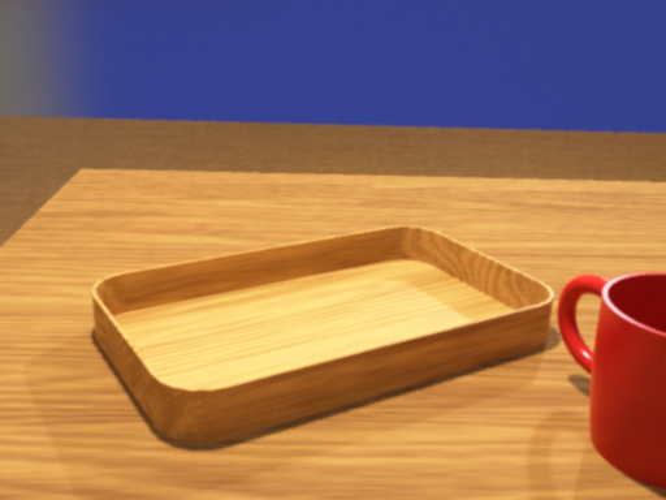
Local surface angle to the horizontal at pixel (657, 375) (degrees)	89
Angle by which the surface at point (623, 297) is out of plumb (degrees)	0
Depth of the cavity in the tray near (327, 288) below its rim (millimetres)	26
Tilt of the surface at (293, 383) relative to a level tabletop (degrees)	90
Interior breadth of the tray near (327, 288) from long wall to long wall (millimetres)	151
